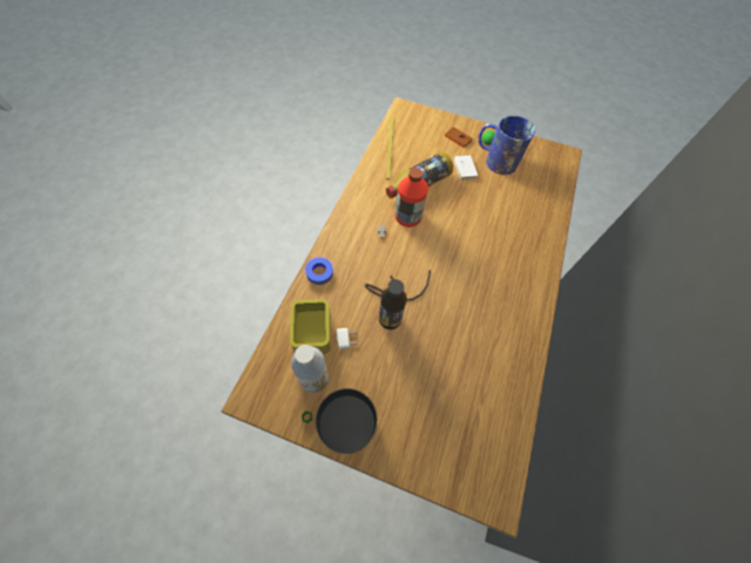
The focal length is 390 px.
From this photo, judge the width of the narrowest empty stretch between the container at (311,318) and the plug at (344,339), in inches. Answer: 0.5
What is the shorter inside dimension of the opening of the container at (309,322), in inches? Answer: 2.5
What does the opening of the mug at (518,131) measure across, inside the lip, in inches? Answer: 3.4
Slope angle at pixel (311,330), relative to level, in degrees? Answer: 0
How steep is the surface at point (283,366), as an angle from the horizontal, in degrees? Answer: 0
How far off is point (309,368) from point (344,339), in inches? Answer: 6.0
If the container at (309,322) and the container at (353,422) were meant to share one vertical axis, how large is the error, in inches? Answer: 7.8
